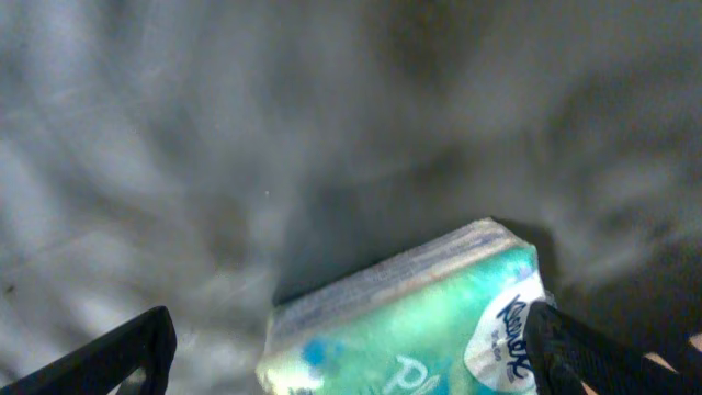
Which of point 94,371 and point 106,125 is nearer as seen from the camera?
point 94,371

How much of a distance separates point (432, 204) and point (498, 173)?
2.1 cm

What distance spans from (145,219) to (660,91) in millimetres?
151

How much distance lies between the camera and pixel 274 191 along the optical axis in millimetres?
99

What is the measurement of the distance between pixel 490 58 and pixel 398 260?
0.202 ft

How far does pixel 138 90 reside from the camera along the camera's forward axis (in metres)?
0.088

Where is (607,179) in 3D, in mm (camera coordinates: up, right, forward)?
(6, 78, 108)

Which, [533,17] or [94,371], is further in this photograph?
[533,17]

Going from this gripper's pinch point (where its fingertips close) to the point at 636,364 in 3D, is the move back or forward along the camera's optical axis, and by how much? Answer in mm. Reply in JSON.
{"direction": "back", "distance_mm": 30}

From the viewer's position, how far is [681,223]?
0.117 meters

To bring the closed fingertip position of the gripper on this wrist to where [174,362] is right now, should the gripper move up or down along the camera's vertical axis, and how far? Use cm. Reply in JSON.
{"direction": "down", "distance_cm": 1.9}

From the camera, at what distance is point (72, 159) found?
92 mm

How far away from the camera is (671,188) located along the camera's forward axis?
0.112 m

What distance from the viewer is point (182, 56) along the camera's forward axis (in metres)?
0.087

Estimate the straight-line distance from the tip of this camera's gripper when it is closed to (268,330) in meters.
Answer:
0.025

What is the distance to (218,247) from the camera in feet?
0.337

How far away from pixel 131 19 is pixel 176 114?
0.023 m

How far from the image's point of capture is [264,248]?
0.342ft

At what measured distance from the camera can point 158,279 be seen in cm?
10.4

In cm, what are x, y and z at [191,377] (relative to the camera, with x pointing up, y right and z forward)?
(-5.9, -5.3, 11.6)

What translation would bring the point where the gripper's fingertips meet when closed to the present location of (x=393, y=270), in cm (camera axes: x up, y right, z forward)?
(1.3, 1.3, 0.8)

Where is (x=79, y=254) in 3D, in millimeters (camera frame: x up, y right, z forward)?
(-16, -77, 100)

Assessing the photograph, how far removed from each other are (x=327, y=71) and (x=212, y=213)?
50mm

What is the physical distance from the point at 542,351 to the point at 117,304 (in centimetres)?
11.7
